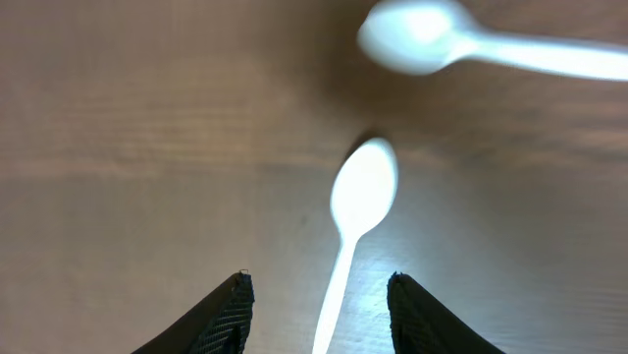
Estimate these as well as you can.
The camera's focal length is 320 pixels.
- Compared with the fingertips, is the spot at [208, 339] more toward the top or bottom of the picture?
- bottom
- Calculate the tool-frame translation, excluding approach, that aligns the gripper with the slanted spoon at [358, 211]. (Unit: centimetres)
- right: 3.0 centimetres; down: 4.7 centimetres
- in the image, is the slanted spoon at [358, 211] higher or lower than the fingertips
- higher
